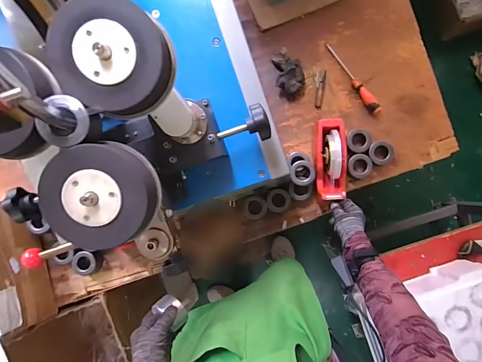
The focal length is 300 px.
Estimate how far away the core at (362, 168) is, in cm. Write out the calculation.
Edges: (360, 153), (360, 179)
True span across the view ≈ 6.6 cm
Apparent span = 179 − 153 = 26 px
Depth = focal length × true span ÷ apparent span = 300 × 6.6 ÷ 26 = 76.2 cm
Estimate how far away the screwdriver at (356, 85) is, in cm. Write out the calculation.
Edges: (328, 44), (377, 114)
True span across the view ≈ 22.0 cm
Apparent span = √((377 − 328)² + (114 − 44)²) = 85 px
Depth = focal length × true span ÷ apparent span = 300 × 22.0 ÷ 85 = 77.6 cm
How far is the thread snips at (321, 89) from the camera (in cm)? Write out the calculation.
Edges: (322, 70), (319, 109)
True span across the view ≈ 10.1 cm
Apparent span = √((322 − 319)² + (109 − 70)²) = 39 px
Depth = focal length × true span ÷ apparent span = 300 × 10.1 ÷ 39 = 77.7 cm
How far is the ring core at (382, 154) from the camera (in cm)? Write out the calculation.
Edges: (368, 153), (394, 153)
True span across the view ≈ 6.6 cm
Apparent span = 394 − 368 = 26 px
Depth = focal length × true span ÷ apparent span = 300 × 6.6 ÷ 26 = 76.2 cm
